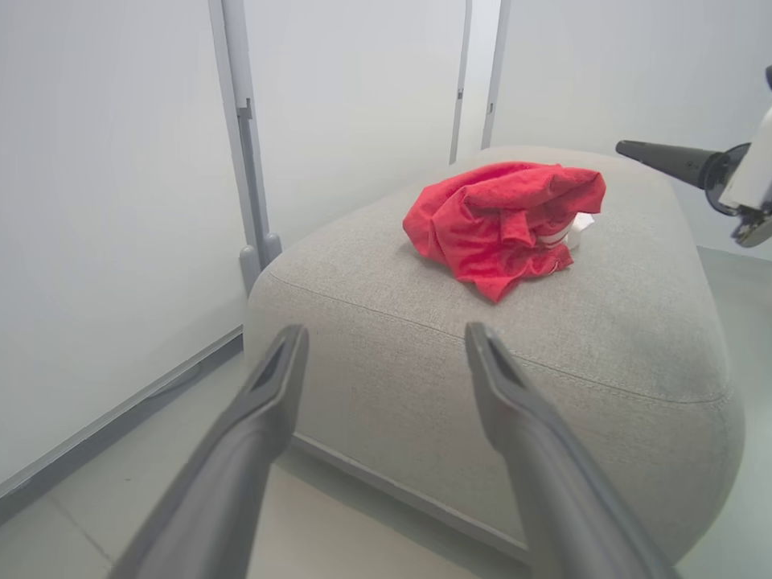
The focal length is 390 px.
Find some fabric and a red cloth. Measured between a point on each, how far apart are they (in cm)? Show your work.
Fabric: at (606, 328), depth ≈ 36.8 cm
Red cloth: at (478, 218), depth ≈ 40.3 cm
Gap across the image ≈ 16.0 cm
Depth gap = 40.3 - 36.8 = 3.5 cm
Total distance = √(gap across the image² + depth gap²) = √(16.0² + 3.5²) = 16.4 cm
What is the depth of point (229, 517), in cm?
6.0
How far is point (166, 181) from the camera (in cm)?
61.0
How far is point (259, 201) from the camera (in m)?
0.803
